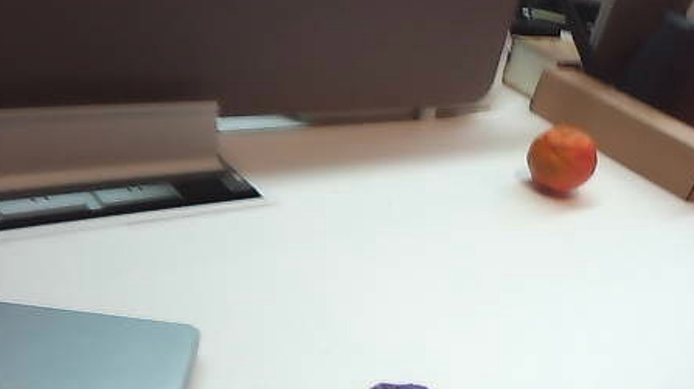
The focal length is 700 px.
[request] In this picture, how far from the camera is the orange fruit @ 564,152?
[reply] Somewhere near 0.826 m.
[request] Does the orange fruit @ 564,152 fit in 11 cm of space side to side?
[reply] Yes.
